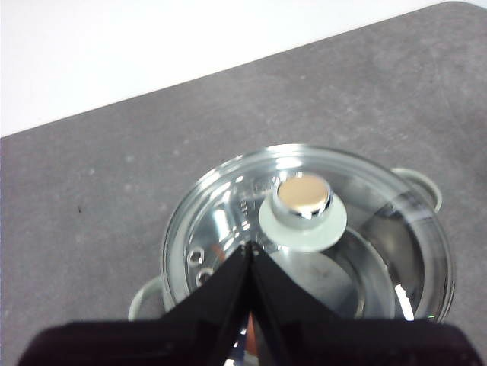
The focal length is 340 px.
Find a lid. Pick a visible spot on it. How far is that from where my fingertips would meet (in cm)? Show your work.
Where the fingertips would meet: at (249, 253), depth ≈ 13.3 cm
Lid: at (342, 224), depth ≈ 27.2 cm
Forward = object depth − fingertip depth = 27.2 − 13.3 = 13.9 cm
Right of the fingertips ≈ 7.4 cm
Down from the fingertips ≈ 0.5 cm
Distance = √(forward² + right² + down²) = √(13.9² + 7.4² + 0.5²) = 15.8 cm
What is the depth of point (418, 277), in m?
0.302
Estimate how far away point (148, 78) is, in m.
0.734
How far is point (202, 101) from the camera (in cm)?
70.0
